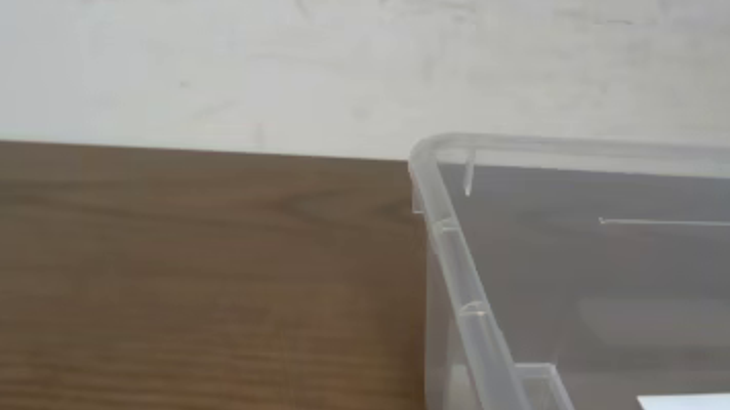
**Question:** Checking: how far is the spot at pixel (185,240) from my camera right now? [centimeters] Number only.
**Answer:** 47.5

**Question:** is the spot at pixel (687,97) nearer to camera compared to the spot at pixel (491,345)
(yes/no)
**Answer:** No

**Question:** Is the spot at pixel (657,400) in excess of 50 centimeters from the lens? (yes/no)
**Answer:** No

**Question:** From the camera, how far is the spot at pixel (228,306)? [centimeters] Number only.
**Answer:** 40.8

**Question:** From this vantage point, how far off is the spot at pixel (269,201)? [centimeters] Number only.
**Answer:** 53.4

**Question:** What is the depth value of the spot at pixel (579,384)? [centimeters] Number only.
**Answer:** 34.8

